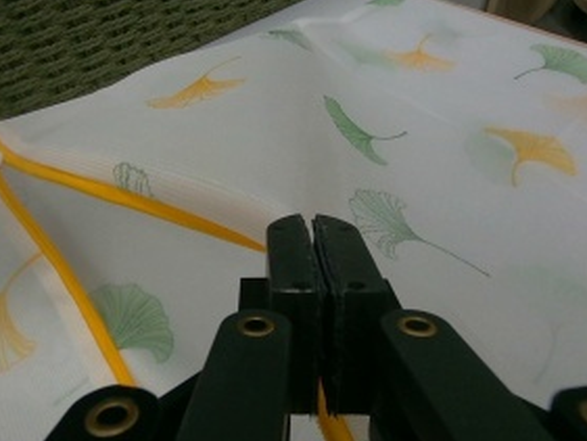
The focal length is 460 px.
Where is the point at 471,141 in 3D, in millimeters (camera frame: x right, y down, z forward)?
(109, -49, 288)

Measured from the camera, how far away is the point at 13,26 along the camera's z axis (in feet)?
0.879

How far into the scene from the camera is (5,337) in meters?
0.196

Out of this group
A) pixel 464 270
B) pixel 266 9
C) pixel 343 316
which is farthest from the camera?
pixel 266 9

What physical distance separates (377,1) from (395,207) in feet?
0.851

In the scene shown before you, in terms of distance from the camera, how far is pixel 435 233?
238 mm

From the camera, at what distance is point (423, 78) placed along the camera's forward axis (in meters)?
0.336

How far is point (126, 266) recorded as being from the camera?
22.2 centimetres

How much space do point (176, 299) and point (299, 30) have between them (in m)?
0.272

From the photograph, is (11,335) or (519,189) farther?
(519,189)

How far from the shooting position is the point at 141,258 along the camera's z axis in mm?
226

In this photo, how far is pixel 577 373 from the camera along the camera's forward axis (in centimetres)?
18.8

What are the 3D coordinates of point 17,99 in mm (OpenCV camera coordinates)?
(-183, -80, 289)

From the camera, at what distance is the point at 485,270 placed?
22.3 cm

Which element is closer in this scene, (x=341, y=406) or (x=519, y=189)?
(x=341, y=406)

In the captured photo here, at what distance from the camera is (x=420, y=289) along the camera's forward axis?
215 mm

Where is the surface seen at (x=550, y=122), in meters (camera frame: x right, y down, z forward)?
(0.164, -0.063, 0.299)

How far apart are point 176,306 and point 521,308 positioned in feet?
0.513

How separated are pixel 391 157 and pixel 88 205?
0.179 meters

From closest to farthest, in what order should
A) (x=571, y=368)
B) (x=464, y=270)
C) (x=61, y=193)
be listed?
(x=571, y=368), (x=464, y=270), (x=61, y=193)

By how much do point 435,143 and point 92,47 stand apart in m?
0.240

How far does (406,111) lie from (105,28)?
0.215m

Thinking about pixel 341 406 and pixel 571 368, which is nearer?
pixel 341 406
